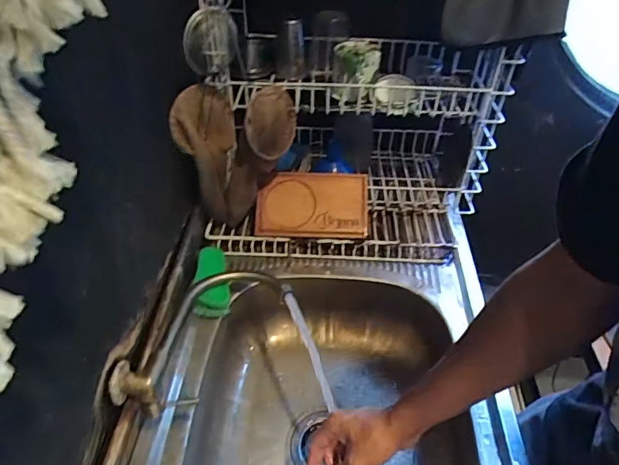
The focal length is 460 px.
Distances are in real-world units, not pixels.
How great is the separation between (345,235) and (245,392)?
31.3 cm

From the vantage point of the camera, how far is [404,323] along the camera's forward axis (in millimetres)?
813

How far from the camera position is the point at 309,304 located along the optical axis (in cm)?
80.1

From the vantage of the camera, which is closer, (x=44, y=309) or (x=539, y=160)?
(x=44, y=309)

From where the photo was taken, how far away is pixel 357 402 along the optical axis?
73.7 centimetres

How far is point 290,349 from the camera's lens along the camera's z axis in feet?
2.66

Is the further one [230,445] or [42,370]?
[230,445]

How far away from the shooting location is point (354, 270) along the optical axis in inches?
30.91

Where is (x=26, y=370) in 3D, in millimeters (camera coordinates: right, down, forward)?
(-238, 116, 382)

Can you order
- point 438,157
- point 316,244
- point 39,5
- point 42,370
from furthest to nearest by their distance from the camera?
point 438,157, point 316,244, point 42,370, point 39,5

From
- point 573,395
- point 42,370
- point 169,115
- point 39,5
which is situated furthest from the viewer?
point 169,115

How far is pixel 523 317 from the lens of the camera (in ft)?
1.36

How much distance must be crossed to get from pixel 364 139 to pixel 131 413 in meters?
0.73

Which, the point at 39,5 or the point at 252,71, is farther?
the point at 252,71

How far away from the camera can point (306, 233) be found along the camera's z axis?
801 mm

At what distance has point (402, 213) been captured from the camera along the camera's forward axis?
2.906ft

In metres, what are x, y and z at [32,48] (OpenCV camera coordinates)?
(-0.155, -0.103, 0.254)

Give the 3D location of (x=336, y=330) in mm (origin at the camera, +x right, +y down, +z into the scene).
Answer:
(49, 176, 821)

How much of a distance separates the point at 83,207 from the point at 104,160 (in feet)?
0.19

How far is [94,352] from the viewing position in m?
0.47

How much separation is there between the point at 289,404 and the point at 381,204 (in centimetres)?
40.6

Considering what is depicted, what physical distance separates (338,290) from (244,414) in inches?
10.00

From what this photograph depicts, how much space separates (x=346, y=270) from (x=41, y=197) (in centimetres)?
58.5
